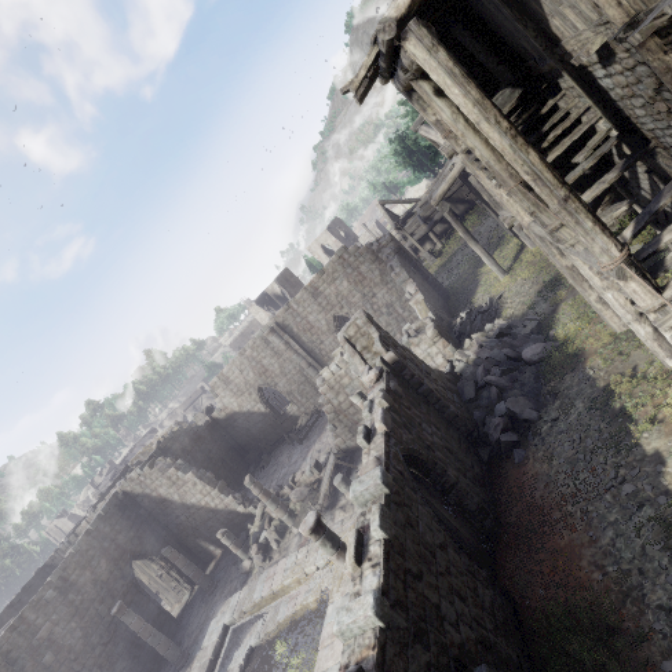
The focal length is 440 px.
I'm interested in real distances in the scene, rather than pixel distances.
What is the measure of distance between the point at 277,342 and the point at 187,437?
9.89 m

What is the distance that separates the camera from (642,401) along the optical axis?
10788 mm

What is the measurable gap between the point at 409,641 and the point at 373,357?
8413mm

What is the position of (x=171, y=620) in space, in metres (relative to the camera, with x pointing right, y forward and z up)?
(-8.76, 23.79, -14.84)

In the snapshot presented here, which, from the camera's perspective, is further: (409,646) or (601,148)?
(601,148)

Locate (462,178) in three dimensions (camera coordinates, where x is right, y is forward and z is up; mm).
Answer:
(7174, 25484, 9195)

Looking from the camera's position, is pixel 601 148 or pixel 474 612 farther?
pixel 601 148

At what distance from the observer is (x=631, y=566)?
28.1ft

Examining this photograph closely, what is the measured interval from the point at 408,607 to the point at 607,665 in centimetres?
330

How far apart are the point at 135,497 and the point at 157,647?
829 centimetres

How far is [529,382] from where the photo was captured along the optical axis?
48.2 feet

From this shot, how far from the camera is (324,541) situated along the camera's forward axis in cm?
1112

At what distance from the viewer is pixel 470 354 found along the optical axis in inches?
707

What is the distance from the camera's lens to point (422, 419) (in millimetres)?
12502

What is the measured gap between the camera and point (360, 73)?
7.47 metres

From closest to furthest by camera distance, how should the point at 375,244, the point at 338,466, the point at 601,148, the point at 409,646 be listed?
the point at 409,646, the point at 601,148, the point at 338,466, the point at 375,244

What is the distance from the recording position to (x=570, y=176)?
367 inches

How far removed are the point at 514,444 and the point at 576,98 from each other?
29.3ft

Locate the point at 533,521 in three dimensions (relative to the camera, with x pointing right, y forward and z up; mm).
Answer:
(4513, 11047, -4226)

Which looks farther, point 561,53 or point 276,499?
point 276,499

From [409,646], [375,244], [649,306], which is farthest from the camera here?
[375,244]

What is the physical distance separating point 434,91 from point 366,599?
30.0 ft

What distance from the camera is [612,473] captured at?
10139 millimetres
